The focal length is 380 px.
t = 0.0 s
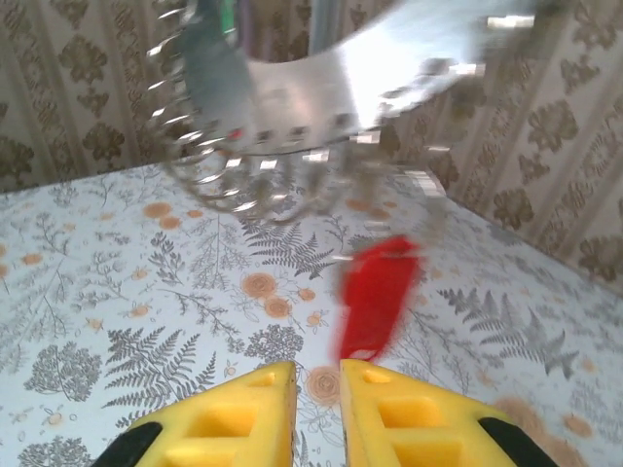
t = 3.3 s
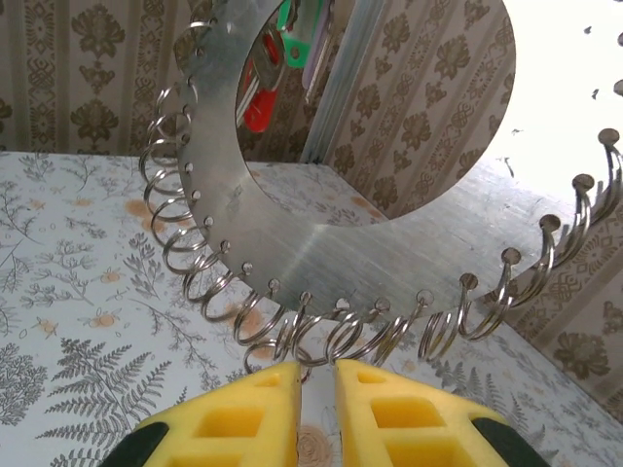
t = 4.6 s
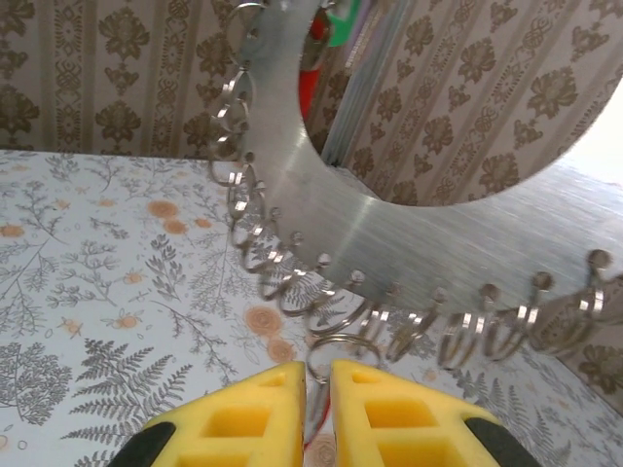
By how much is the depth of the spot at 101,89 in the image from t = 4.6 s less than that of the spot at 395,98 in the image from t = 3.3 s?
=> 16.2cm.
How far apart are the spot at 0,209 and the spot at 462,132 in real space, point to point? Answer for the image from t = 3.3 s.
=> 65.5cm.
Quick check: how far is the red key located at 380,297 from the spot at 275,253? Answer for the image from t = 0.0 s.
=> 40.6cm.
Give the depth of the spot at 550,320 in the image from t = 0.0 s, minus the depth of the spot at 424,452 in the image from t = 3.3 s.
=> 38.8cm.
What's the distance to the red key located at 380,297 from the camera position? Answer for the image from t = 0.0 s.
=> 10.1cm.
